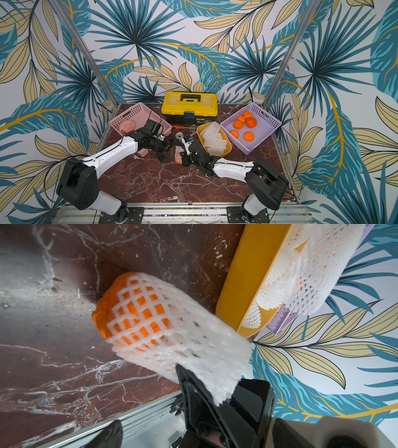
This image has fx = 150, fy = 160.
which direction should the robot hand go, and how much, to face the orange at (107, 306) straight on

left by 7.0 cm and up by 5.6 cm

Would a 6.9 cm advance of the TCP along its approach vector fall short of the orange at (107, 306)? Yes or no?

no

